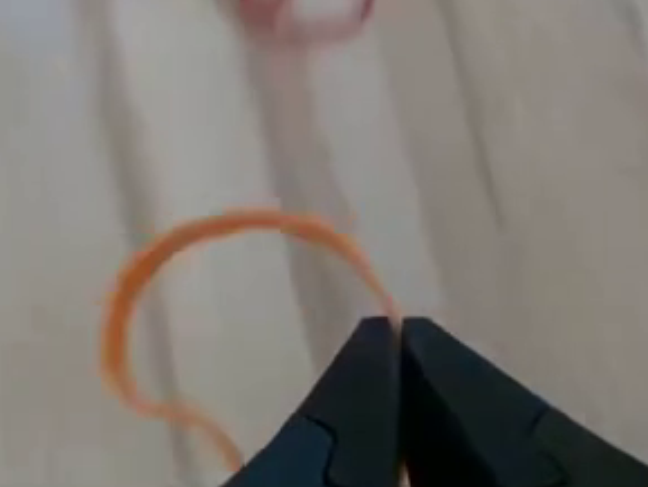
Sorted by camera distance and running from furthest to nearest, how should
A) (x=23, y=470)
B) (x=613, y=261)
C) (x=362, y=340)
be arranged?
1. (x=613, y=261)
2. (x=23, y=470)
3. (x=362, y=340)

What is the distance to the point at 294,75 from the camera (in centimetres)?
23.5

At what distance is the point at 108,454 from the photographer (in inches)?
8.53

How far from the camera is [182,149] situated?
0.229 meters

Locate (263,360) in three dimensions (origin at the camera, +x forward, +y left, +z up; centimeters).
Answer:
(22.4, 1.9, -3.5)

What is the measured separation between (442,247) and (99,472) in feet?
0.408

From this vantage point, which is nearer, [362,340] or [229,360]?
[362,340]

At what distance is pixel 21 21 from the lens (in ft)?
0.752

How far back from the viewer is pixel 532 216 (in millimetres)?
237

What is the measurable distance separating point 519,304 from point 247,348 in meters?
0.087

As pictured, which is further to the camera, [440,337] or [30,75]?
[30,75]

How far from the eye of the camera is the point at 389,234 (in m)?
0.232

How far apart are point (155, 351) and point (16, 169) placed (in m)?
0.071

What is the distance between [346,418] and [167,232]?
0.162 metres

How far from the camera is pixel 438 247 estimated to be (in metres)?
0.233

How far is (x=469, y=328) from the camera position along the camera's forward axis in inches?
9.08

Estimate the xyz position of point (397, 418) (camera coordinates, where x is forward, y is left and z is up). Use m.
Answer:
(0.076, -0.008, -0.018)

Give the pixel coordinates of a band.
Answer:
[187,308]
